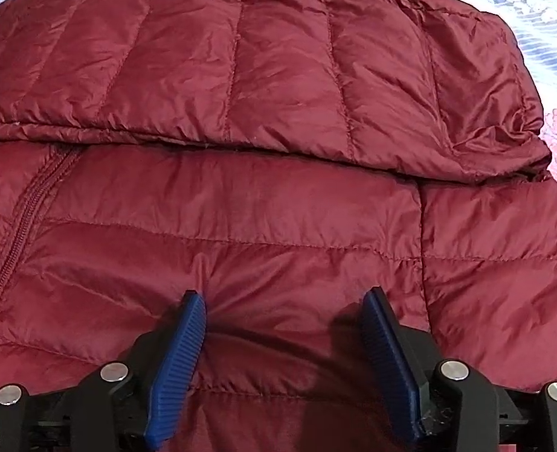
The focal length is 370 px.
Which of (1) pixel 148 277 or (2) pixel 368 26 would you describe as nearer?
(1) pixel 148 277

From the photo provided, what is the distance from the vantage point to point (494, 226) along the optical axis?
13.9cm

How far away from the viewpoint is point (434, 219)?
0.470ft

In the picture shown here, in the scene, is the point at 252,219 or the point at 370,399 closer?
the point at 370,399

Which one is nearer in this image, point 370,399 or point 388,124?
point 370,399

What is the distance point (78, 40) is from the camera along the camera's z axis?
19.0 centimetres

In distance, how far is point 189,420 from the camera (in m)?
0.097

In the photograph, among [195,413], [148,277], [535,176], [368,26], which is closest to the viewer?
[195,413]

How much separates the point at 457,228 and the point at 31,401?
0.502 feet

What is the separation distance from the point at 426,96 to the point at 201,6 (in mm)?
143

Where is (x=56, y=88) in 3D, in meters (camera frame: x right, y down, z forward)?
(-0.120, -0.073, 0.168)

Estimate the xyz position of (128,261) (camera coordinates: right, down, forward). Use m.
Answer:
(-0.055, 0.013, 0.130)

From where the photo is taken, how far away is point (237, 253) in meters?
0.132

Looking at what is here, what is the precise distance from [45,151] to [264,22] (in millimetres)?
140

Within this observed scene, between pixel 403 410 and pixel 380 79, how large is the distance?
0.153 meters

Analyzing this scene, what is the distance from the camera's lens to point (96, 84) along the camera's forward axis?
0.557 ft

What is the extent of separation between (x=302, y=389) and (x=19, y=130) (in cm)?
19.0

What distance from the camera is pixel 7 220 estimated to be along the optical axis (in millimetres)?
141

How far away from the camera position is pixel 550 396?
62 millimetres

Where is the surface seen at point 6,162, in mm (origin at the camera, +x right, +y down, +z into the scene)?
(-143, -31, 158)

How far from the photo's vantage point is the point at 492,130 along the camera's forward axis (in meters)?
0.162

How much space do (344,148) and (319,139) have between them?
0.43 inches

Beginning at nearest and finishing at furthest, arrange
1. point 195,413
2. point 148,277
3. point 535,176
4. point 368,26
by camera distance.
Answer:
point 195,413
point 148,277
point 535,176
point 368,26
